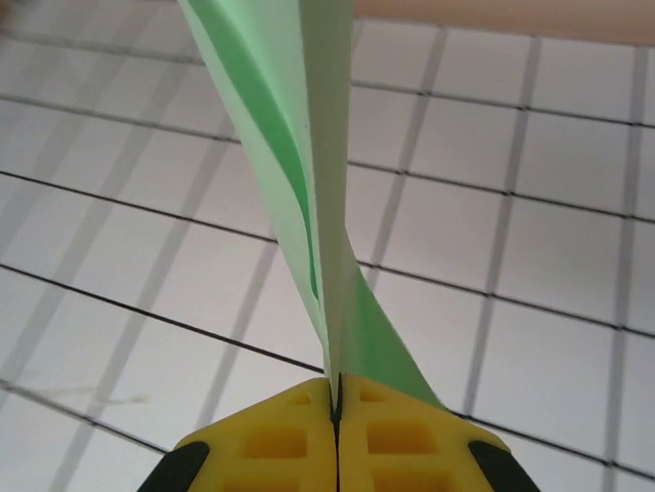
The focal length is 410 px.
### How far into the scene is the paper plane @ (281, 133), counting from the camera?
3.7 inches.

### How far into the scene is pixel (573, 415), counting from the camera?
11.8 inches.

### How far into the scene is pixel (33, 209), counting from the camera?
17.4 inches.

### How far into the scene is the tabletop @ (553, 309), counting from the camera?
13.0 inches.

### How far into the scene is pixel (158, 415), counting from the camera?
13.4 inches.

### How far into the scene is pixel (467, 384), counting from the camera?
12.5 inches.

